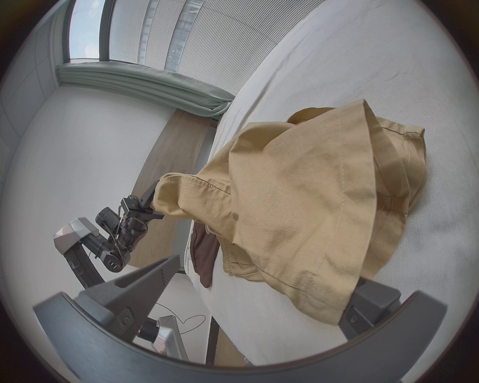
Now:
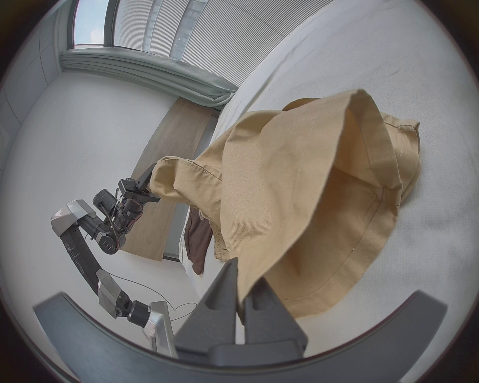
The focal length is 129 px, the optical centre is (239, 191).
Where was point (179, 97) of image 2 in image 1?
[177, 109]
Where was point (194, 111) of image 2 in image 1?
[192, 122]
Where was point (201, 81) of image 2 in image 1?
[198, 92]
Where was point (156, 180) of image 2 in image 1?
[159, 198]
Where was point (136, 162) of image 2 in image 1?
[137, 175]
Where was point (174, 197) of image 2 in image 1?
[178, 215]
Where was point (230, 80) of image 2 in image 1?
[225, 90]
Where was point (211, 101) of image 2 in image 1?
[209, 112]
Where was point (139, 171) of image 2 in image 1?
[141, 186]
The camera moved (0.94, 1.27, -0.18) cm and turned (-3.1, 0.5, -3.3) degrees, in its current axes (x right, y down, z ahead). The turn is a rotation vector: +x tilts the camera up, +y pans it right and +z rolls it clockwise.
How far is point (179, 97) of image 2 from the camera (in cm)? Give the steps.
Match in image 1: (177, 109)
Lens distortion: too large to triangulate
Depth by eye ≈ 105.2 cm
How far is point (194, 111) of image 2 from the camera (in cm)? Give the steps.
Match in image 1: (192, 122)
Lens distortion: too large to triangulate
Depth by eye ≈ 110.7 cm
